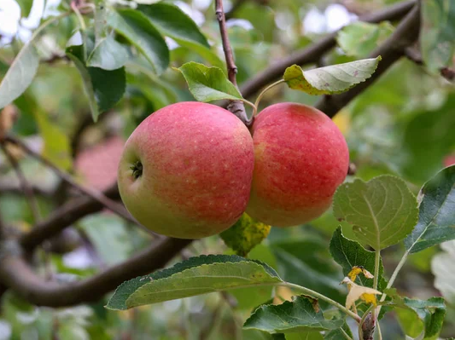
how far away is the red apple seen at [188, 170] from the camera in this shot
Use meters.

About 0.439 m from the camera.

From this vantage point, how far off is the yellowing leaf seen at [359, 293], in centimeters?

40.8 cm or so.

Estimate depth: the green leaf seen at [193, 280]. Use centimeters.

42.3 cm, roughly.

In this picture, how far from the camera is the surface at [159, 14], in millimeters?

579 mm from the camera.

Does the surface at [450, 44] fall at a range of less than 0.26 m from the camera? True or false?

False

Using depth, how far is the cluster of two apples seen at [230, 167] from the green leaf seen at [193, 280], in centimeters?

Around 6.4 cm, point to point.

